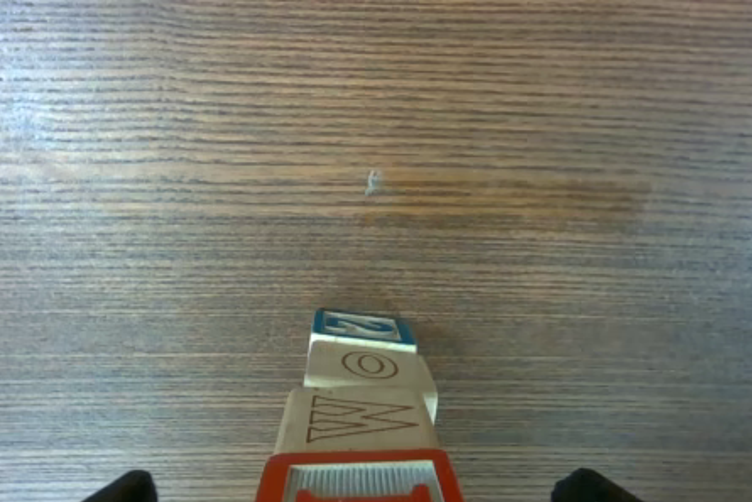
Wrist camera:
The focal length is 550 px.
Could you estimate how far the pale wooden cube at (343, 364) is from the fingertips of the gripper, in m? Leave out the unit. 0.046
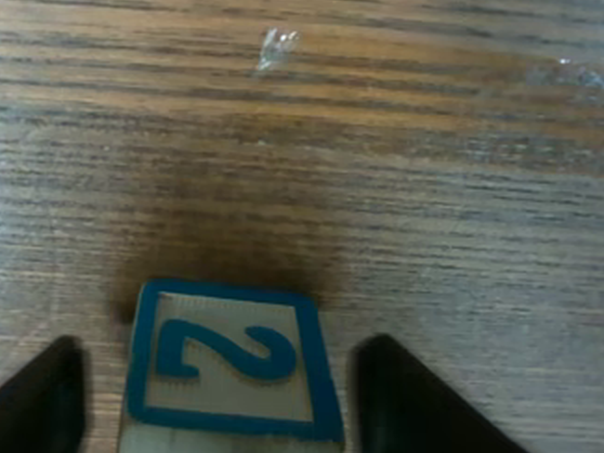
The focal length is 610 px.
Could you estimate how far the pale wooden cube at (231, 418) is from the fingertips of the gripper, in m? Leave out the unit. 0.016
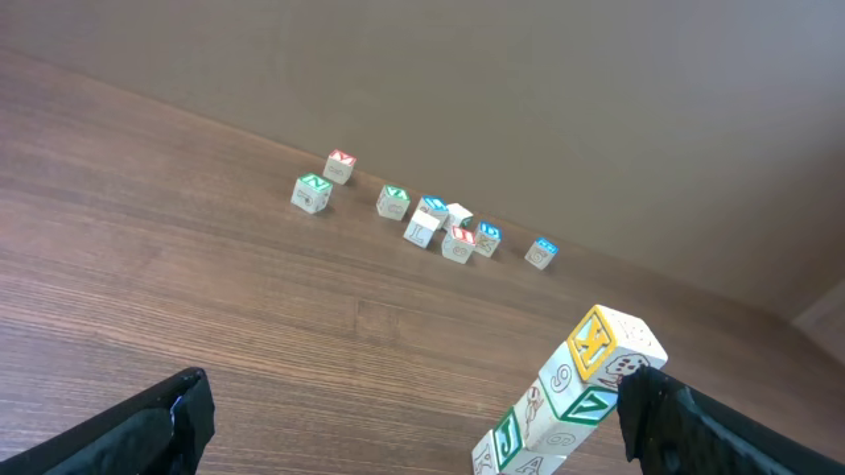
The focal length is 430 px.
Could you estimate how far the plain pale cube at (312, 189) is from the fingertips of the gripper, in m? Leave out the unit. 0.391
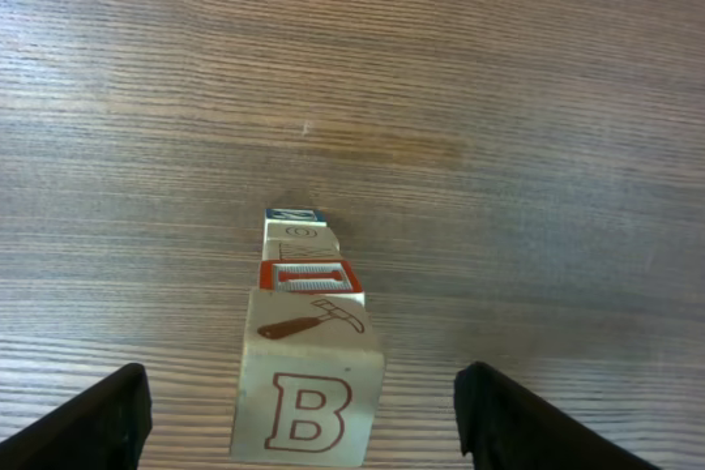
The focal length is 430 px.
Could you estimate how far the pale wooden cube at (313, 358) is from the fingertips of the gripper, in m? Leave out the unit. 0.011
